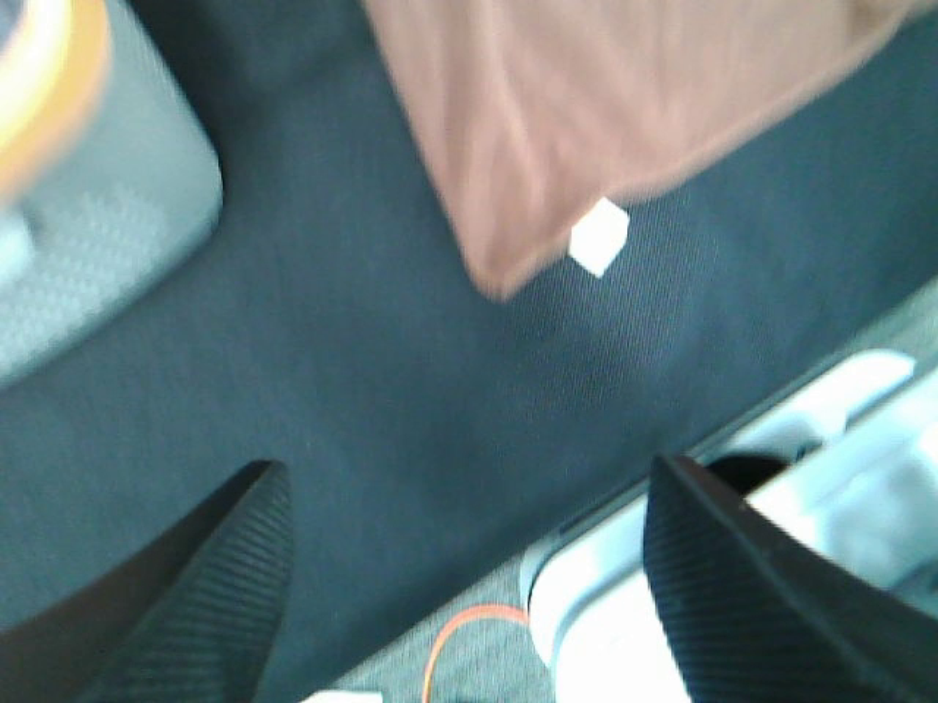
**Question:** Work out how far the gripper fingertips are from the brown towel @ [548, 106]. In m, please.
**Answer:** 0.321 m

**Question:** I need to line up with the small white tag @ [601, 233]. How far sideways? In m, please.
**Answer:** 0.077 m to the right

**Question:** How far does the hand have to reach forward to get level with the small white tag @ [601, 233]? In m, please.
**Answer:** 0.280 m

